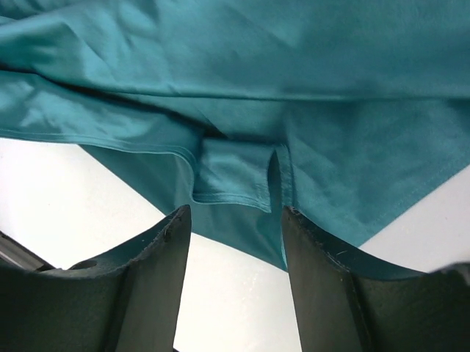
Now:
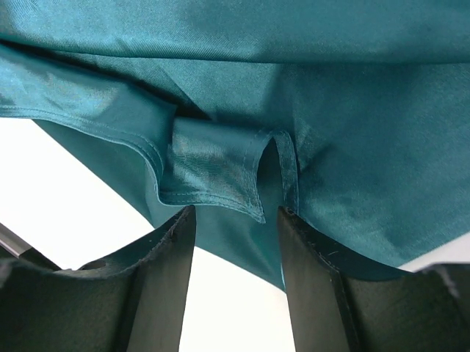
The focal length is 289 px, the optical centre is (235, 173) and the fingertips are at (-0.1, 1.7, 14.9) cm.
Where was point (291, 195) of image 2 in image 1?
[287, 191]
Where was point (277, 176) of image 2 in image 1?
[277, 178]
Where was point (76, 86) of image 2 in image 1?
[124, 116]
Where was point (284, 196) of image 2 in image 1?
[282, 192]
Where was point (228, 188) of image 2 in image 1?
[242, 189]
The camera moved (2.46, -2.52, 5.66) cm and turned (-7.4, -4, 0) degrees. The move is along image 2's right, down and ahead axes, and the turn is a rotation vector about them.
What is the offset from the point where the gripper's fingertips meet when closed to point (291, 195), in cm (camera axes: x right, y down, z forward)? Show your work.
In image 1: (287, 191)
Lens distortion: small
Corrected for the turn = (287, 191) rotated by (7.4, 4, 0) degrees = (308, 154)
Parallax in y = 154 - 195 = -41 px
Pixels from centre = 154 - 173 = -19 px
Depth = (focal length × move down - pixels from centre × move ahead) / parallax = (289 × (-2.52) - (-19) × 5.66) / (-41) = (-728.28 - (-107.54)) / (-41) = -620.74 / (-41) = 15.1 cm
Right of the camera = (x - centre x) × depth / focal length = (291 - 235) × 15.1 / 289 = 2.9 cm
Down from the camera = (y - centre y) × depth / focal length = (195 - 173) × 15.1 / 289 = 1.1 cm
Offset = (right, down, depth) - fingertips = (2.9, 1.1, 15.1) - (-0.1, 1.7, 14.9) = (3.0, -0.6, 0.2) cm
Would the fingertips close on that exact spot? maybe
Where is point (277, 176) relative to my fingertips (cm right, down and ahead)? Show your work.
In image 1: (277, 178)
Lens distortion: small
Corrected for the turn = (277, 178) rotated by (7.4, 4, 0) degrees = (298, 140)
Parallax in y = 140 - 176 = -36 px
Pixels from centre = 140 - 173 = -33 px
Depth = (focal length × move down - pixels from centre × move ahead) / parallax = (289 × (-2.52) - (-33) × 5.66) / (-36) = (-728.28 - (-186.78)) / (-36) = -541.5 / (-36) = 15.0 cm
Right of the camera = (x - centre x) × depth / focal length = (277 - 235) × 15.0 / 289 = 2.2 cm
Down from the camera = (y - centre y) × depth / focal length = (176 - 173) × 15.0 / 289 = 0.2 cm
Offset = (right, down, depth) - fingertips = (2.2, 0.2, 15.0) - (-0.1, 1.7, 14.9) = (2.3, -1.5, 0.1) cm
Would the fingertips close on that exact spot? maybe
